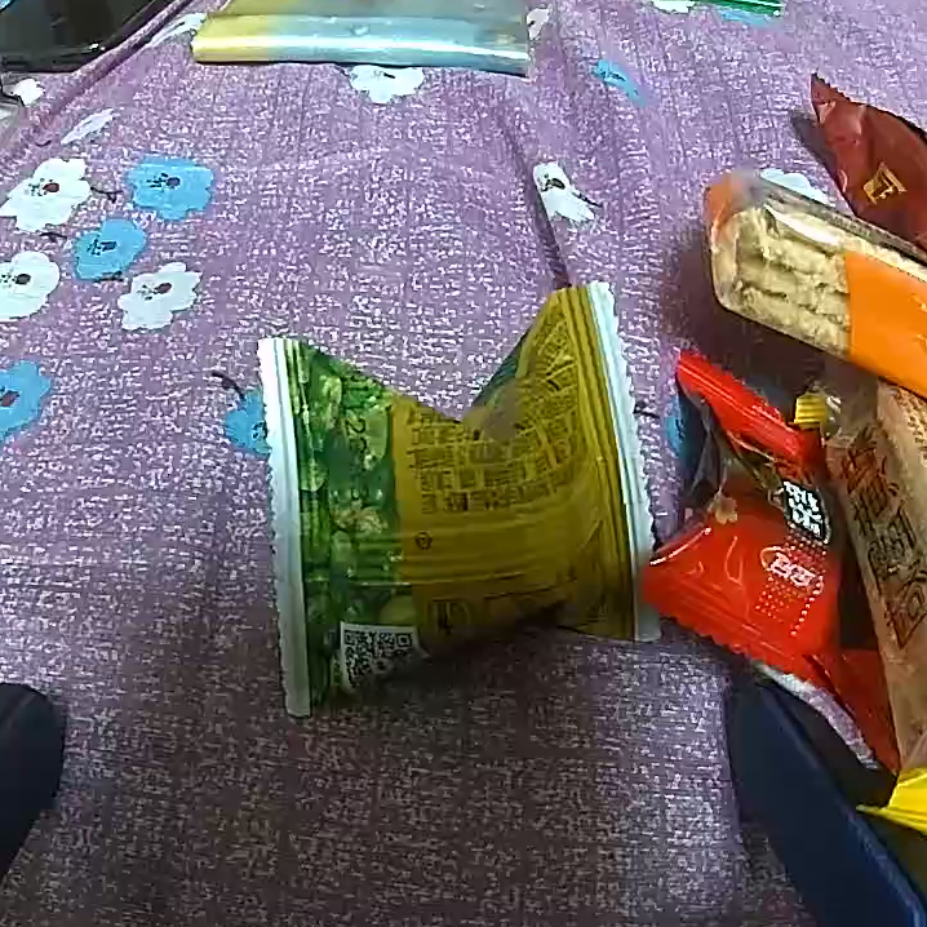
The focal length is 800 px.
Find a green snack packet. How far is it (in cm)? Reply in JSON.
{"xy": [421, 528], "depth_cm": 9.8}
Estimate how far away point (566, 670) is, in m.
0.114
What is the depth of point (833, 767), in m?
0.079
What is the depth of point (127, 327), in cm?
15.7
